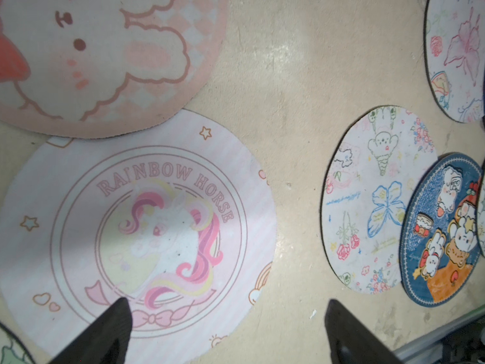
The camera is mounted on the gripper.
Say whether the arm needs to shift left or right to align with the pink Rainbow Horse coaster located at (141, 217).
left
lateral offset of the alpaca coaster located at (440, 252) from the gripper fingers? Give it in inches. Roughly is fine.
right 10 inches
